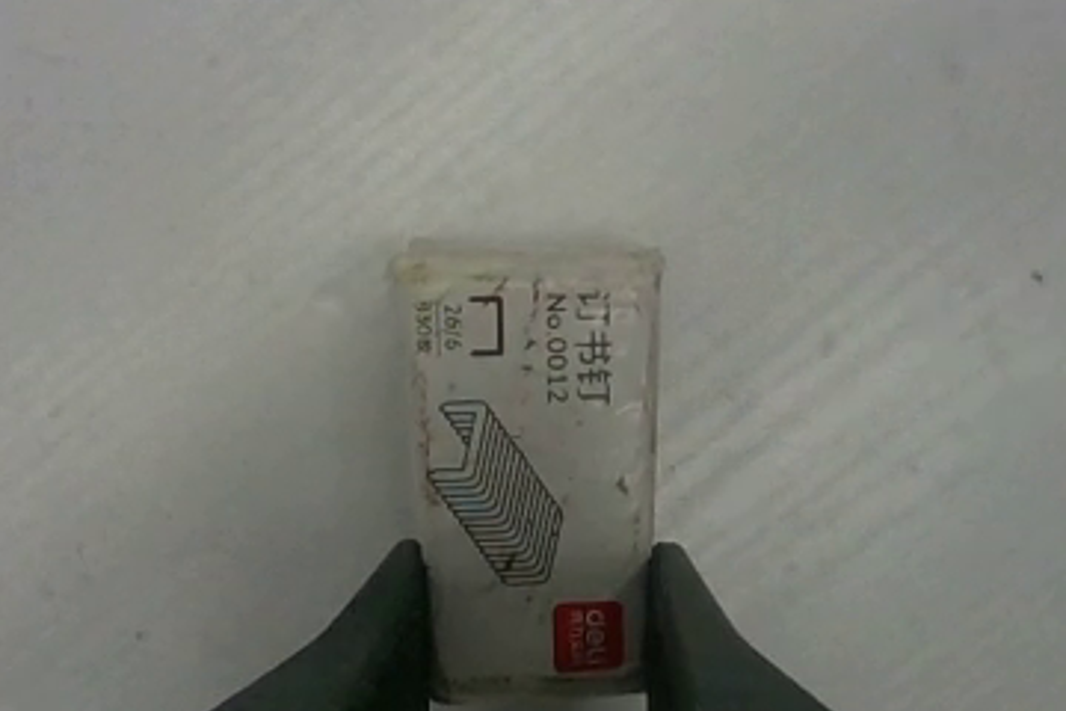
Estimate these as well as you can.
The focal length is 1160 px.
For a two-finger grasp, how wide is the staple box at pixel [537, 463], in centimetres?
2.8 centimetres

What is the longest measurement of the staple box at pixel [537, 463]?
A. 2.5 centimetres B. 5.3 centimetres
B

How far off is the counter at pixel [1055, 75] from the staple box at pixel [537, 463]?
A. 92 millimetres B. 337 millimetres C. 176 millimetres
A

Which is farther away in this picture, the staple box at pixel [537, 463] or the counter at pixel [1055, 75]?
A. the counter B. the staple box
A

